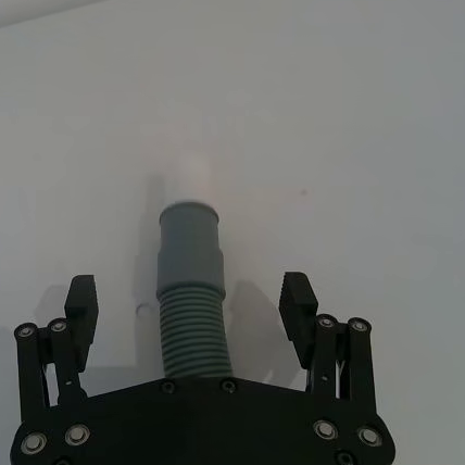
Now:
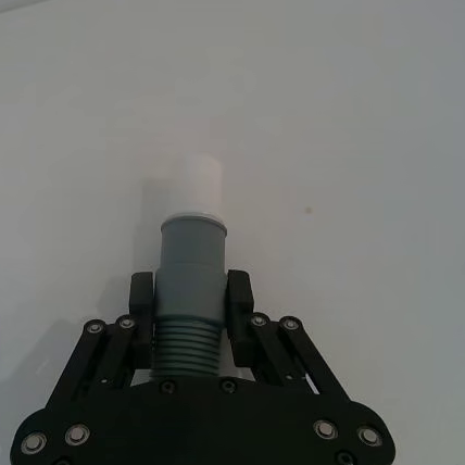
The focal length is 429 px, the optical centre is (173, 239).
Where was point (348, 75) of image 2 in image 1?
[339, 77]
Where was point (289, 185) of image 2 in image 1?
[285, 172]
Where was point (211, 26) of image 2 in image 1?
[216, 35]
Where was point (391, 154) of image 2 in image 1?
[377, 146]
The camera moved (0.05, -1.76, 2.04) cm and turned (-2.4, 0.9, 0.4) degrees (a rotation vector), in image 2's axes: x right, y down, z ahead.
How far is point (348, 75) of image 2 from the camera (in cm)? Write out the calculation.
Same point in image 1: (339, 77)
Lens distortion: small
Without the rotation = (339, 77) rotated by (2.4, -0.9, -0.4) degrees = (333, 56)
Disparity in y = 56 - 75 = -19 px
Pixels from centre = 56 - 239 = -183 px
Depth = (focal length * move down - pixels from centre * move ahead) / disparity = (429 * (-1.76) - (-183) * 2.04) / (-19) = (-755.04 - (-373.32)) / (-19) = -381.72 / (-19) = 20.1 cm
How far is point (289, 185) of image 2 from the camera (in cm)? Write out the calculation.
Same point in image 1: (285, 172)
Lens distortion: small
Without the rotation = (285, 172) rotated by (2.4, -0.9, -0.4) degrees = (278, 153)
Disparity in y = 153 - 185 = -32 px
Pixels from centre = 153 - 239 = -86 px
Depth = (focal length * move down - pixels from centre * move ahead) / disparity = (429 * (-1.76) - (-86) * 2.04) / (-32) = (-755.04 - (-175.44)) / (-32) = -579.6 / (-32) = 18.1 cm
